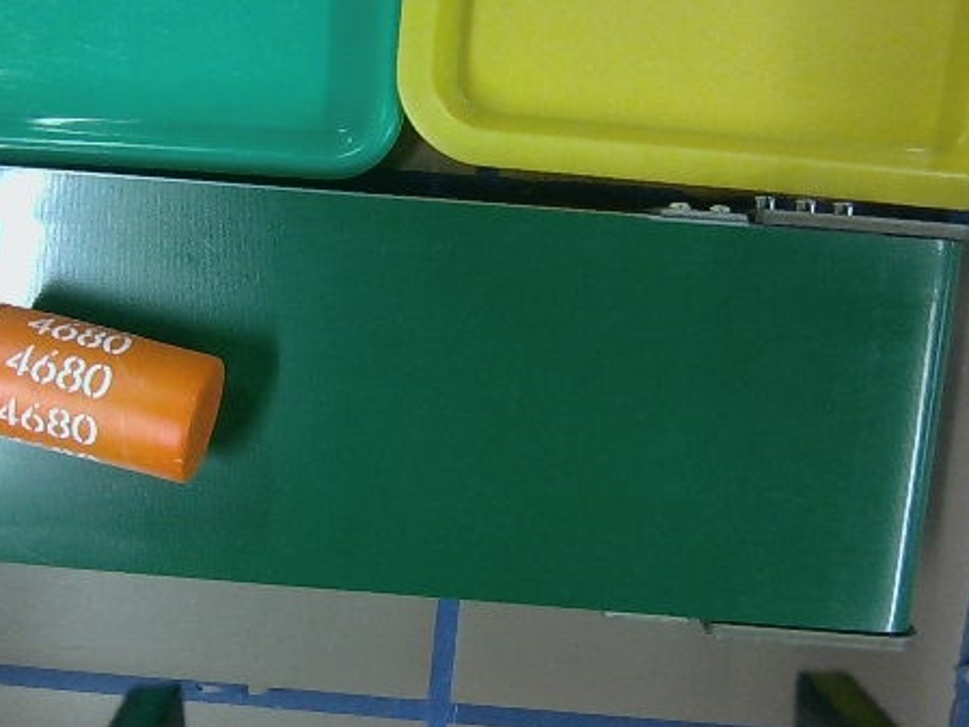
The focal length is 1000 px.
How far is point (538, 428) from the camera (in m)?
0.375
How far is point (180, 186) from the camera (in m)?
0.368
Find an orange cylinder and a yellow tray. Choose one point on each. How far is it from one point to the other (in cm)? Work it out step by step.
Orange cylinder: pixel (57, 382), depth ≈ 34.9 cm
Yellow tray: pixel (782, 7), depth ≈ 41.7 cm
Difference in the image plane ≈ 31.7 cm
Depth difference = 41.7 − 34.9 = 6.8 cm
Distance = √(difference in the image plane² + depth difference²) = √(31.7² + 6.8²) = 32.4 cm
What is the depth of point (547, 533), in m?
0.379
